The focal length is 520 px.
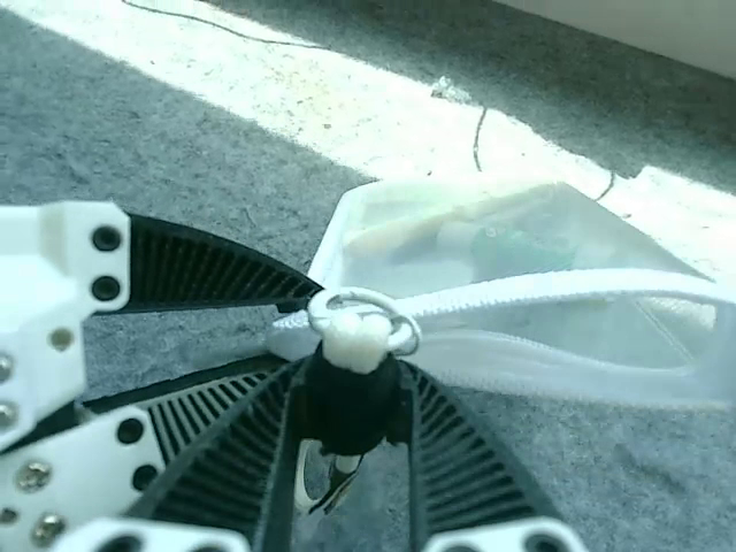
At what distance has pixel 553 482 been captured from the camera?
0.796 feet

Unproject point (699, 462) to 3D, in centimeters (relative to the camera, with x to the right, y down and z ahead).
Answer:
(15.4, 9.0, 25.2)

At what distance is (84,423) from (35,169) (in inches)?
10.92

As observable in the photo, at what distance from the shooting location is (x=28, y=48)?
0.379m

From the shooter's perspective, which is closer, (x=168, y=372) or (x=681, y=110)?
(x=168, y=372)

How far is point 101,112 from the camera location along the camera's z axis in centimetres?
35.0

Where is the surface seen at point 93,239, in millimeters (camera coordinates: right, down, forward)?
(-63, -8, 114)

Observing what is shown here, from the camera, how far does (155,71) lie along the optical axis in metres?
0.373

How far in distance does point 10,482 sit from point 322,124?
0.300 meters

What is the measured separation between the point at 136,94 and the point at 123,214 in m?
0.288

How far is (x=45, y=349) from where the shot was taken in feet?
0.321

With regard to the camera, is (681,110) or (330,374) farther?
(681,110)

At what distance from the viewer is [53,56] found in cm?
37.6

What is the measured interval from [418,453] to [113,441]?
6.6 centimetres

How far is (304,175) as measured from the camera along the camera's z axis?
332 mm

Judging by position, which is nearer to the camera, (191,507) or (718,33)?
(191,507)

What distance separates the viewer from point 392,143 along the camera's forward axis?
1.154ft
